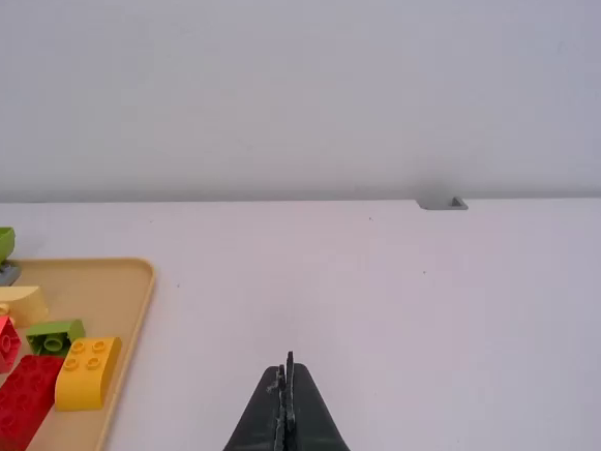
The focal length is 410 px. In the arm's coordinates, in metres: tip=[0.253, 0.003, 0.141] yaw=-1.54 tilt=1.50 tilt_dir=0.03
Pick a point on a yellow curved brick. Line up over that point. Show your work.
Yellow curved brick: at (87, 374)
Going straight down, the gripper lands: below the image
Offset right in the image ≈ -0.138 m
Offset up in the image ≈ 0.136 m
Image right, in the arm's axes = (cos(yaw), sin(yaw)) = (cos(-1.54), sin(-1.54)) = (0.031, -1.000)
Image up, in the arm's axes = (-sin(yaw), cos(yaw)) = (1.000, 0.031)
Move = offset right × image right + offset up × image up = -0.138 × (0.031, -1.000) + 0.136 × (1.000, 0.031) = (0.132, 0.142) m
Target = tip + move = (0.253, 0.003) + (0.132, 0.142) = (0.385, 0.145) m
Distance to move = √(0.132² + 0.142²) = 0.194 m
Lined up before moving (within 0.02 m)? 0.194 ≥ 0.02, so no
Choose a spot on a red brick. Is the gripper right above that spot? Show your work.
Red brick: at (19, 402)
Going straight down, the gripper lands: below the image
Offset right in the image ≈ -0.177 m
Offset up in the image ≈ 0.114 m
Image right, in the arm's axes = (cos(yaw), sin(yaw)) = (cos(-1.54), sin(-1.54)) = (0.031, -1.000)
Image up, in the arm's axes = (-sin(yaw), cos(yaw)) = (1.000, 0.031)
Move = offset right × image right + offset up × image up = -0.177 × (0.031, -1.000) + 0.114 × (1.000, 0.031) = (0.109, 0.181) m
Target = tip + move = (0.253, 0.003) + (0.109, 0.181) = (0.362, 0.184) m
Distance to move = √(0.109² + 0.181²) = 0.211 m
Lined up (within 0.02 m)? 0.211 ≥ 0.02, so no
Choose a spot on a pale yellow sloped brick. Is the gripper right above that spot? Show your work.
Pale yellow sloped brick: at (14, 301)
Going straight down, the gripper lands: below the image
Offset right in the image ≈ -0.227 m
Offset up in the image ≈ 0.206 m
Image right, in the arm's axes = (cos(yaw), sin(yaw)) = (cos(-1.54), sin(-1.54)) = (0.031, -1.000)
Image up, in the arm's axes = (-sin(yaw), cos(yaw)) = (1.000, 0.031)
Move = offset right × image right + offset up × image up = -0.227 × (0.031, -1.000) + 0.206 × (1.000, 0.031) = (0.199, 0.233) m
Target = tip + move = (0.253, 0.003) + (0.199, 0.233) = (0.452, 0.236) m
Distance to move = √(0.199² + 0.233²) = 0.306 m
Lined up (within 0.02 m)? 0.306 ≥ 0.02, so no
